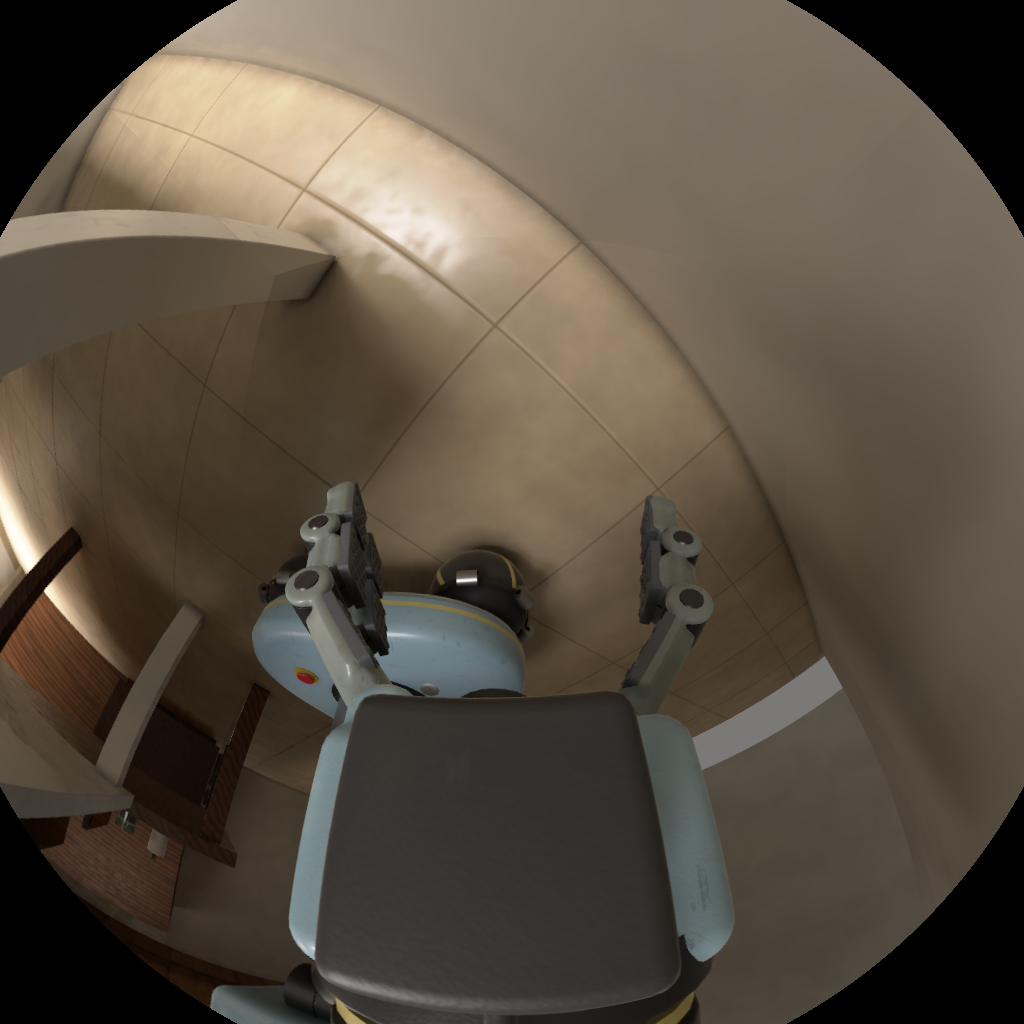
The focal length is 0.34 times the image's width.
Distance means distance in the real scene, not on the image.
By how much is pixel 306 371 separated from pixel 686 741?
2.042 ft

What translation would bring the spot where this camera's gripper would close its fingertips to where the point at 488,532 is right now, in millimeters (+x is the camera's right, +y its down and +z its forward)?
(-41, 35, 505)

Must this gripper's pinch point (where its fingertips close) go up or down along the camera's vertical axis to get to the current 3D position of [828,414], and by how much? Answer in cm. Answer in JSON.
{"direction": "up", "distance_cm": 8.5}

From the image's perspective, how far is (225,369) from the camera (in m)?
0.449

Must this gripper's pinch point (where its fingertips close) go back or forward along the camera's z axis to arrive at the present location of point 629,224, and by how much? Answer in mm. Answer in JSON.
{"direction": "forward", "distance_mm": 96}

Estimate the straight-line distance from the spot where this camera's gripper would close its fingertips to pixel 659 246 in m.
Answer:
0.301

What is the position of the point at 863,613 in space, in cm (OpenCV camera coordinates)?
(58.3, 16.8, 35.3)

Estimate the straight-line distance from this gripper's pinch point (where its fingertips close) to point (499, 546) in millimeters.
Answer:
528

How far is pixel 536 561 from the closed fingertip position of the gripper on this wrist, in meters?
0.557

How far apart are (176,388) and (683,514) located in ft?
3.530

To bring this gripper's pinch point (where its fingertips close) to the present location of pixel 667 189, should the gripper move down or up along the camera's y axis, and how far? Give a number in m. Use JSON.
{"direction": "up", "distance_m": 0.227}

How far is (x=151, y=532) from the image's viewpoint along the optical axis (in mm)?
642

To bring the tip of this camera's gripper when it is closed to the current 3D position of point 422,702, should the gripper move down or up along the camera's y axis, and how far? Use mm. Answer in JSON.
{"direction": "down", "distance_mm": 17}

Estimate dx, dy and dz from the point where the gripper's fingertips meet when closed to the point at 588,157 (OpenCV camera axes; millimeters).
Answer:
(65, -291, 29)

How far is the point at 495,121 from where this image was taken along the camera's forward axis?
18.6 centimetres

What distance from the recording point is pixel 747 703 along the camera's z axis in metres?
1.250

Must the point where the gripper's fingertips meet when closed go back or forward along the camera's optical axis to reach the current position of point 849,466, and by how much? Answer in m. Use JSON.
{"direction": "forward", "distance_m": 0.068}

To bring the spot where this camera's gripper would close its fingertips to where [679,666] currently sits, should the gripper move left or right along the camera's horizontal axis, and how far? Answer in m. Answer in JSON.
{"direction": "right", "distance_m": 0.047}

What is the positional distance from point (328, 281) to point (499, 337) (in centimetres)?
28.4

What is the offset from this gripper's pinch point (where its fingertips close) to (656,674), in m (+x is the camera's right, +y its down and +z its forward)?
(0.037, 0.036, -0.073)
